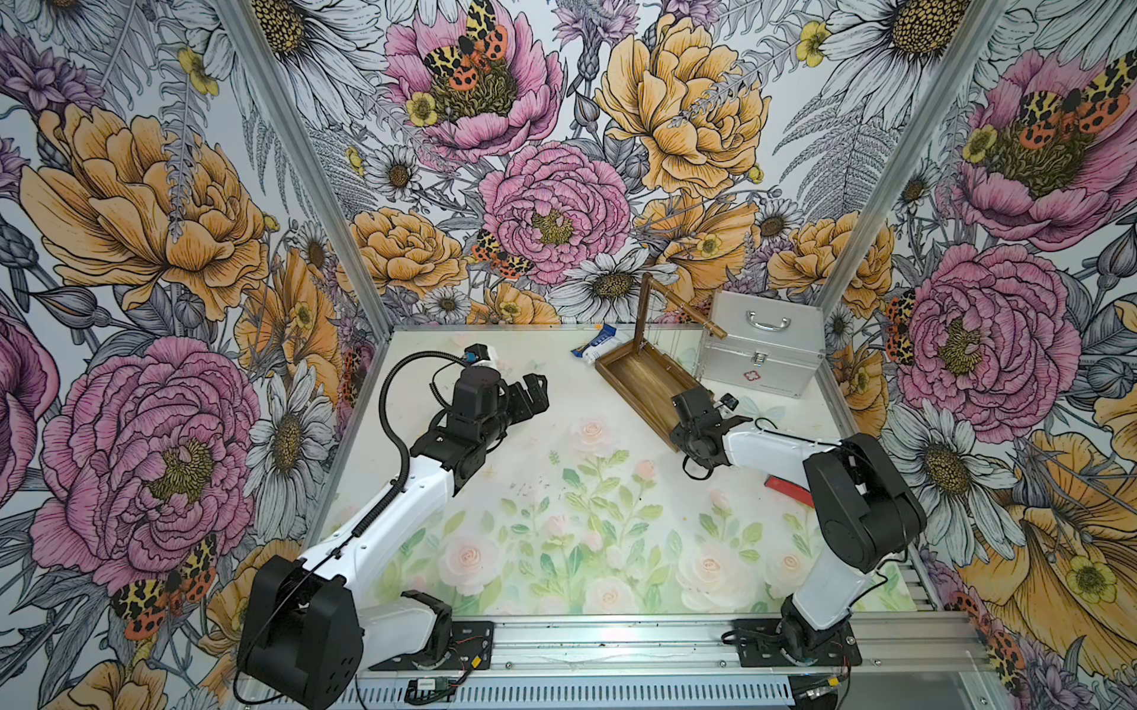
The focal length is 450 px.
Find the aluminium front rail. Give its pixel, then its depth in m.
(598, 646), 0.769 m
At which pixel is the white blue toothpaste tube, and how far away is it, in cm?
(600, 344), 115.8 cm
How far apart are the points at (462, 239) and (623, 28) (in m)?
0.54
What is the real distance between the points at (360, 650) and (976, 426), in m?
0.97
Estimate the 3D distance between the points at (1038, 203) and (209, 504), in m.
1.32
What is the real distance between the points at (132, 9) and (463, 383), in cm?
62.5
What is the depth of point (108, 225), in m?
0.54
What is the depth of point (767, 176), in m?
0.95
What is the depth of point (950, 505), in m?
0.83
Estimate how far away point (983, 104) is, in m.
0.75
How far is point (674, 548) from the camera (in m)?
0.86
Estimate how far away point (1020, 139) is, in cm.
68.7
